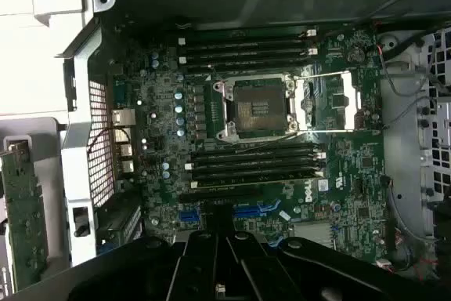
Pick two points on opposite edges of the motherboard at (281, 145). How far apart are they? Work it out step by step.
Actual size ~ 28.8 cm
Edge pixels: (134, 150), (382, 142)
Size in the image = sqrt((382 - 134)**2 + (150 - 142)**2) = 248 px
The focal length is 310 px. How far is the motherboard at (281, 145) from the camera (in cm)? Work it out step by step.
Distance from the camera = focal length * actual size / size in the image = 310 * 28.8 / 248 = 36.0 cm
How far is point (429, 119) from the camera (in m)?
0.363
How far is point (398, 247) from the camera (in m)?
0.362
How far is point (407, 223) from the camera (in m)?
0.370
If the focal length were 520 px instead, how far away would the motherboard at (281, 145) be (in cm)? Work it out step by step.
Distance from the camera = focal length * actual size / size in the image = 520 * 28.8 / 248 = 60.4 cm
